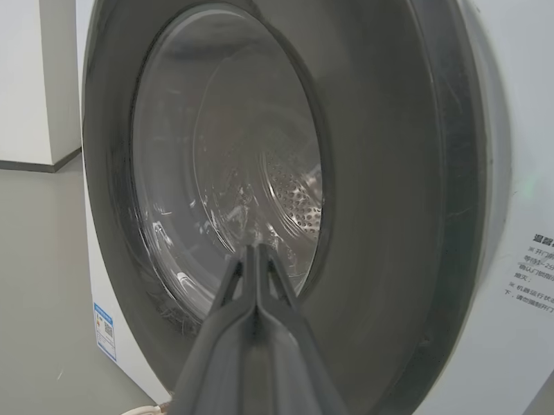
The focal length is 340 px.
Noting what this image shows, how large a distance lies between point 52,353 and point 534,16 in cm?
86.9

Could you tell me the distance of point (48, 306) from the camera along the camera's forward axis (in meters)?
0.779

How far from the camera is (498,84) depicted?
22.5cm

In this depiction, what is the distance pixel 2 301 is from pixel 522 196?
1.025m

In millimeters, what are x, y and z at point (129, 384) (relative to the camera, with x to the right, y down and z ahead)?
(-290, 348, 625)

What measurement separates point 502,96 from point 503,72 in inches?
0.55

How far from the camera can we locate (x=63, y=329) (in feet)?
2.359

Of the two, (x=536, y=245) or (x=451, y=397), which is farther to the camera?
(x=451, y=397)

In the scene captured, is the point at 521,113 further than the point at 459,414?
No

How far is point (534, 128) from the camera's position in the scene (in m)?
0.222

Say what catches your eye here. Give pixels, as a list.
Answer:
- door (390, 158)

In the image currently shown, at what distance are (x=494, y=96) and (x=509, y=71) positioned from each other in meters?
0.017

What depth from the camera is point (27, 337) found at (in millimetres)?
683

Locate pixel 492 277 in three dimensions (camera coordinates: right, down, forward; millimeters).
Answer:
(154, 51, 258)

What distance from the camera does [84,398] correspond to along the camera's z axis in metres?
0.578

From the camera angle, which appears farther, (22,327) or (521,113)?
(22,327)

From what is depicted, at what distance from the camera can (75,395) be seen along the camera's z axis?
58.0 centimetres

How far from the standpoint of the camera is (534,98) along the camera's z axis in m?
0.217
